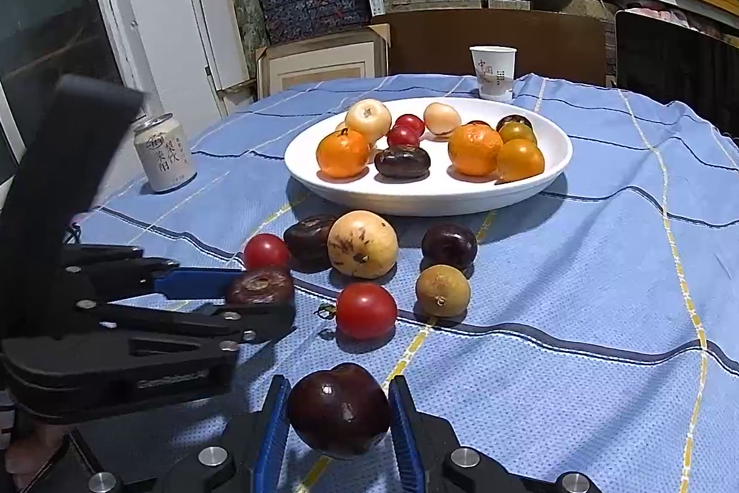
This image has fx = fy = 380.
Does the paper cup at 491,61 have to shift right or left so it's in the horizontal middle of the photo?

left

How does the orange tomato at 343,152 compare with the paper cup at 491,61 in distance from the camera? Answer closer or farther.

closer

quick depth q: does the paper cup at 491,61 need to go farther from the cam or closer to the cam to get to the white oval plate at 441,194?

closer

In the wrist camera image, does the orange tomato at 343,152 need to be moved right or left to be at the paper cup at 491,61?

right

